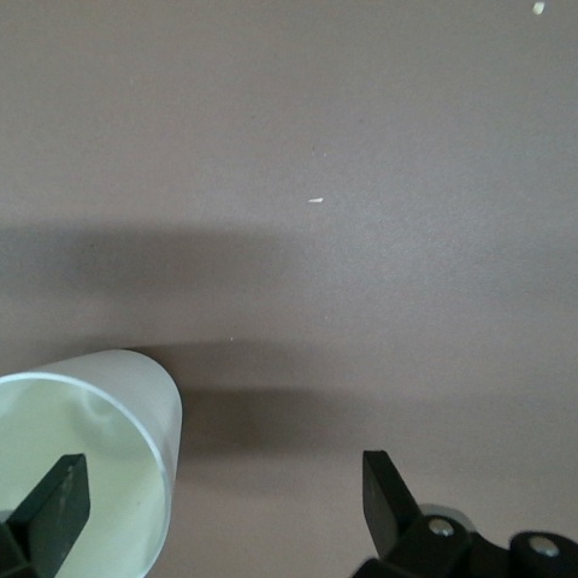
The horizontal offset in the image from the tool tip to the cup at (x=3, y=454) is 82 millimetres to the left.
